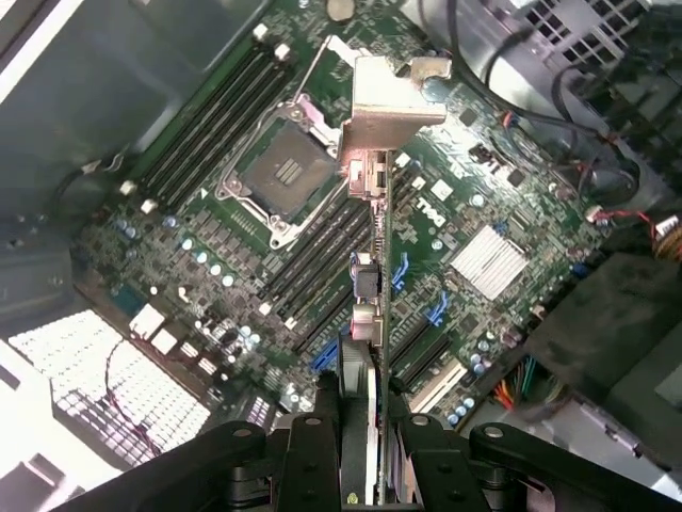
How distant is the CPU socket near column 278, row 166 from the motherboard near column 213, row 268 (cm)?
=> 9.1
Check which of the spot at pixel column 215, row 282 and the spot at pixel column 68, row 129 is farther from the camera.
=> spot at pixel column 215, row 282
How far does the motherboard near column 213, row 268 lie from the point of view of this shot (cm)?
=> 31.7
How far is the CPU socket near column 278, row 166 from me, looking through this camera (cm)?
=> 31.6
